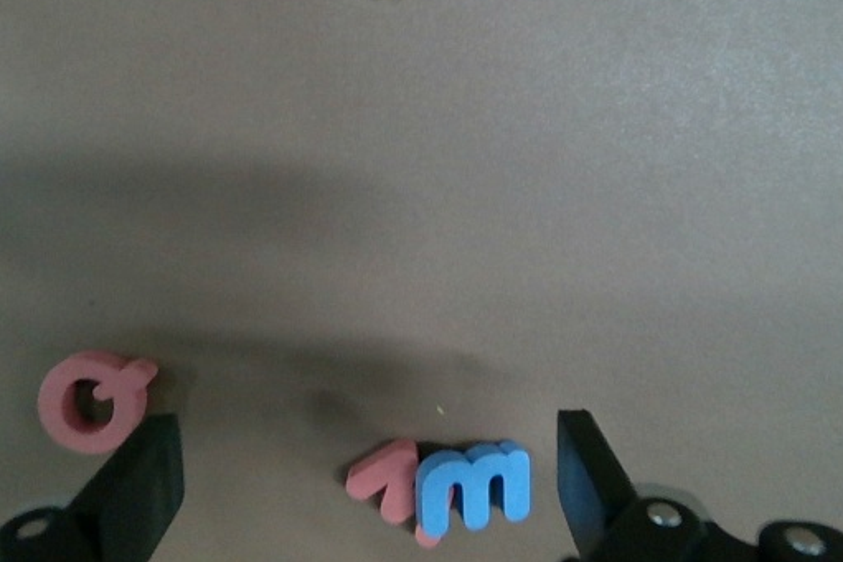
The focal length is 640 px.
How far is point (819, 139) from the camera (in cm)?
20.1
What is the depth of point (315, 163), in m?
0.206
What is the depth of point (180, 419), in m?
0.214
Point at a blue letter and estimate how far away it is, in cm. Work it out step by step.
Pixel: (502, 462)
Edges: (467, 452), (479, 528)
Apparent span = √((479 - 467)² + (528 - 452)²) = 77 px
Real span ≈ 2.4 cm
Distance = focal length × real span / apparent span = 640 × 2.4 / 77 = 19.9 cm
